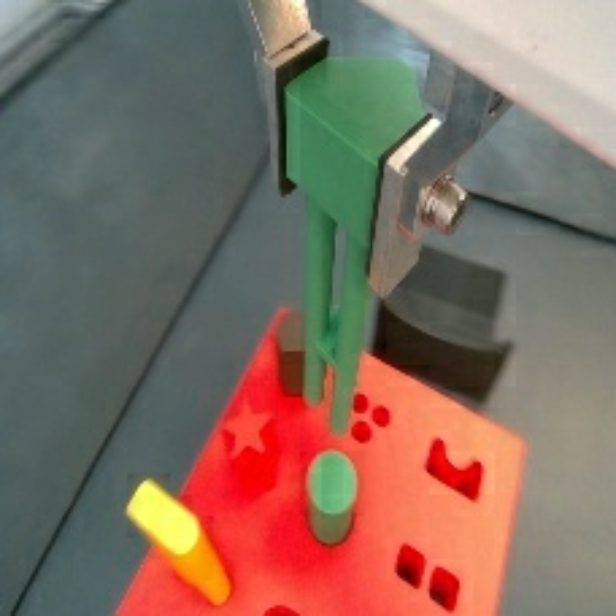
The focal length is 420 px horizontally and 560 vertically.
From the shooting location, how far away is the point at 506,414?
1.330 ft

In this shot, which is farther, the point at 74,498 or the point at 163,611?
the point at 74,498

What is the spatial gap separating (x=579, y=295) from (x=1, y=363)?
573 millimetres

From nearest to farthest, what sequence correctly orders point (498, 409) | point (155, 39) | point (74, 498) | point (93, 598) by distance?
point (93, 598) < point (74, 498) < point (498, 409) < point (155, 39)

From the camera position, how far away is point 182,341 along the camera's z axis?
451 millimetres

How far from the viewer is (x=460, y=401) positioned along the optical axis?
413 mm

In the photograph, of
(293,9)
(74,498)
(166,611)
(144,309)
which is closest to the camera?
(293,9)

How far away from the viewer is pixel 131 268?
1.414ft

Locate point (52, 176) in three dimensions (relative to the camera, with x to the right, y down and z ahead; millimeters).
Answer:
(-236, -91, 390)

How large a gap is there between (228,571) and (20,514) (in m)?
0.179

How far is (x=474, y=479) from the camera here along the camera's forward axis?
33.9 cm

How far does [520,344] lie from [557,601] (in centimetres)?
18.6

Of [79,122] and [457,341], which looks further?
[79,122]

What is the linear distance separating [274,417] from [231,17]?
432 millimetres

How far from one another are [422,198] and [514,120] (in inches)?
19.43

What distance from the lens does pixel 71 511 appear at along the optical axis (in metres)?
0.369

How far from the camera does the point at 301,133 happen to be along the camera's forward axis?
0.130 m

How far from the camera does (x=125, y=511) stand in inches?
14.49

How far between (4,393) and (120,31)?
0.991ft

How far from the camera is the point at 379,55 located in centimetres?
55.8

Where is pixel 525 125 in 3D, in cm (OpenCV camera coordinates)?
(27.1, -17.1, 51.8)

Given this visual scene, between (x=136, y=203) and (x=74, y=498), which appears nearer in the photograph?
(x=74, y=498)

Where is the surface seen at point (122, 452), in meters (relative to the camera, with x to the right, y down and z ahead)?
(-0.172, 0.101, 0.394)
